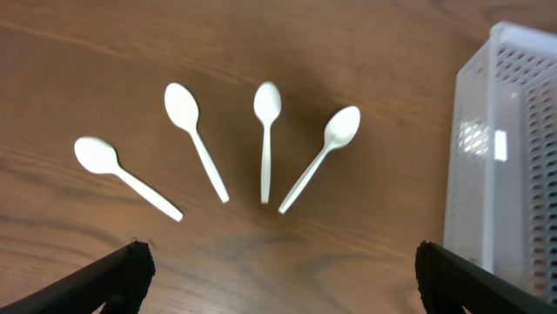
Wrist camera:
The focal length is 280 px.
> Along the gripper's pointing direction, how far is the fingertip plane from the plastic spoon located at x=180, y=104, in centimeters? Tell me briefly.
Around 28.9 centimeters to go.
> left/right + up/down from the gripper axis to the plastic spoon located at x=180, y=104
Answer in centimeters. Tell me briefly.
Shift 13.1 centimeters left and 2.7 centimeters down.
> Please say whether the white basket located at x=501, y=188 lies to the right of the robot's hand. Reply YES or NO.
YES
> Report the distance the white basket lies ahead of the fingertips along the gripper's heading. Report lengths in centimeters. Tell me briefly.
24.8 centimeters in the pointing direction.
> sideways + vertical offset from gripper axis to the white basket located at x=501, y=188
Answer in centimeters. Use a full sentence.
It's 29.5 centimeters right and 13.0 centimeters down in the gripper's frame.
